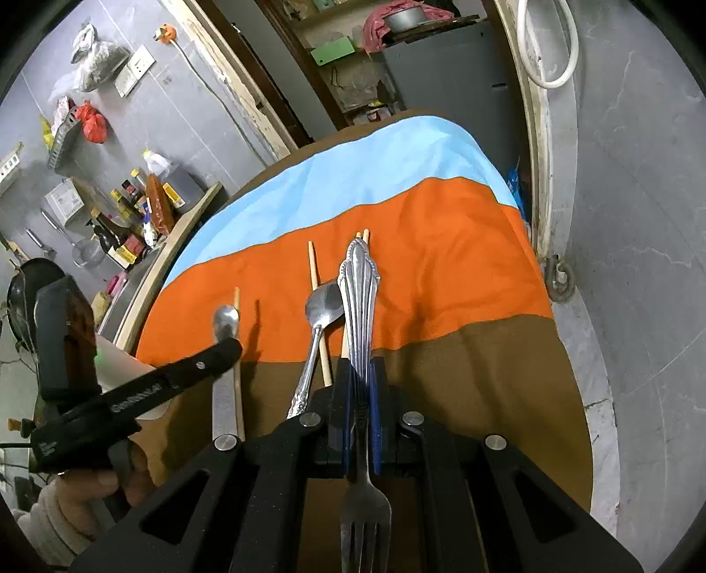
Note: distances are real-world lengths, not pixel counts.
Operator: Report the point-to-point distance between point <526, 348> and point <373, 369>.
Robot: They're about 9.1 centimeters apart.
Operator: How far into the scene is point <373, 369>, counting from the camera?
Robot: Looks like 10.9 centimeters.
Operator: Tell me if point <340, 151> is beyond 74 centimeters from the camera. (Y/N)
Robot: N
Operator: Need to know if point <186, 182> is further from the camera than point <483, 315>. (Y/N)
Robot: Y
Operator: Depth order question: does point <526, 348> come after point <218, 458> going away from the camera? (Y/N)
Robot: Y
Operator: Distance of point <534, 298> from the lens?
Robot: It's about 15.0 centimeters away.
